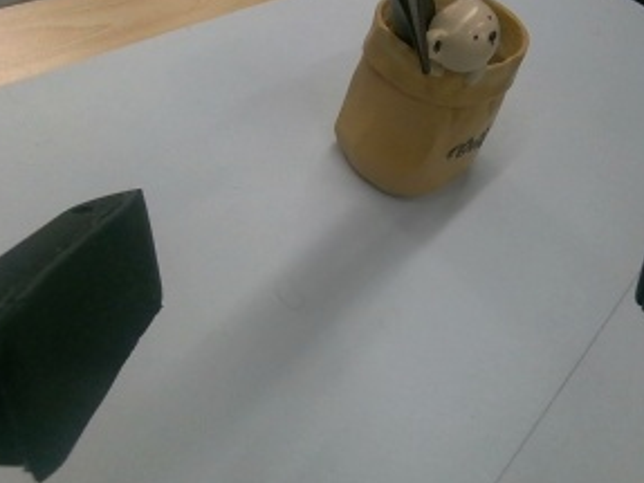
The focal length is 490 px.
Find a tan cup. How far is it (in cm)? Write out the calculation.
Position in the image: (416, 117)
Opposite edges: (358, 66), (495, 115)
Size in the image = sqrt((495 - 358)**2 + (115 - 66)**2) = 145 px
True size ~ 7.0 cm
Depth = focal length * true size / size in the image = 490 * 7.0 / 145 = 23.7 cm
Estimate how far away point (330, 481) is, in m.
0.174
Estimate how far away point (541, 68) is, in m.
0.365
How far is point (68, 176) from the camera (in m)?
0.225
